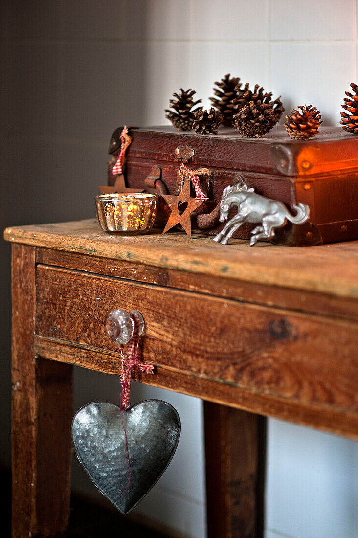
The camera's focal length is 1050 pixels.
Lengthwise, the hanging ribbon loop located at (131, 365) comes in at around 0.4 feet.
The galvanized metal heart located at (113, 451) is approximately 0.4 feet in width.
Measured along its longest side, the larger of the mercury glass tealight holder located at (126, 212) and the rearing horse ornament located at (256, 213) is the rearing horse ornament.
